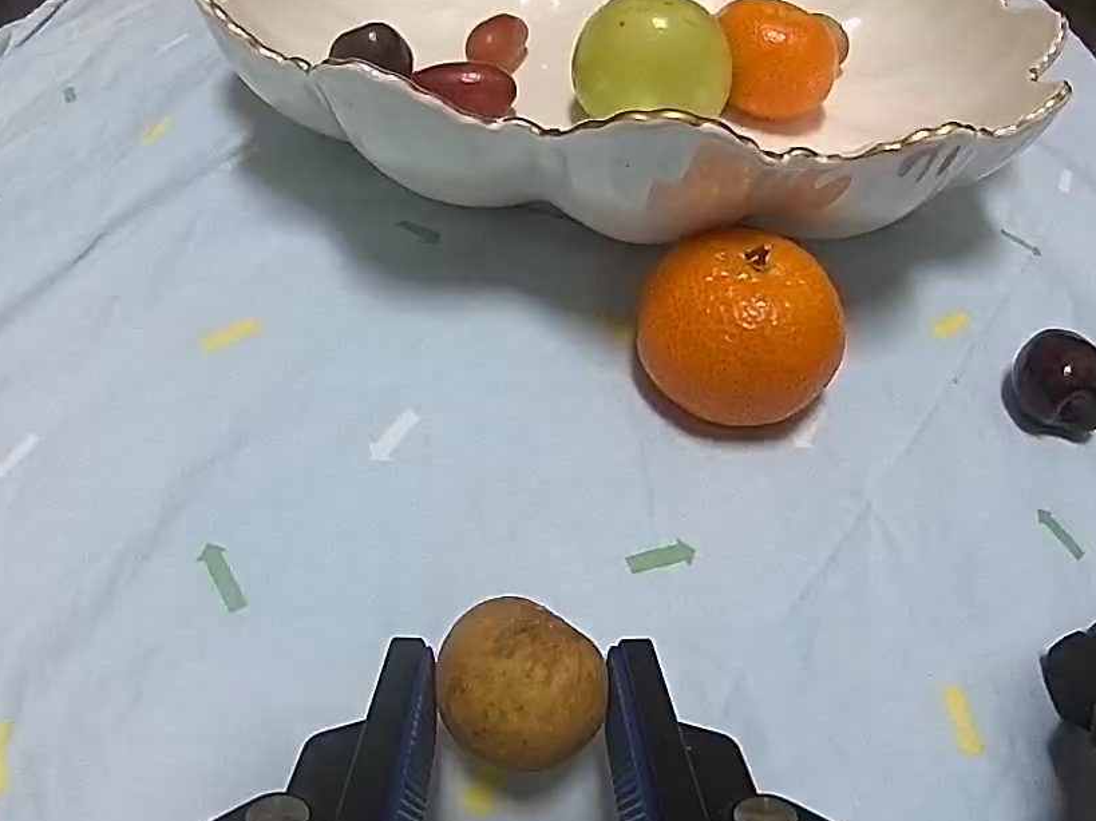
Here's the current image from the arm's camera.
Question: In the real world, how wide is the small tan fruit at pixel (x=525, y=683)? Tell me briefly.
Answer: It measures about 2.5 cm.

Question: Find the depth of the small tan fruit at pixel (x=525, y=683). Tell me briefly.
Answer: 10.8 cm from the camera.

Question: How far away from the viewer does the green fruit at pixel (x=651, y=50) sit? Tell me briefly.
Answer: I'd estimate 21.1 cm.

Question: What is the true 3D distance from the small tan fruit at pixel (x=525, y=683) to the green fruit at pixel (x=651, y=50)? Tell me briefly.
Answer: Looks like 18.2 cm.

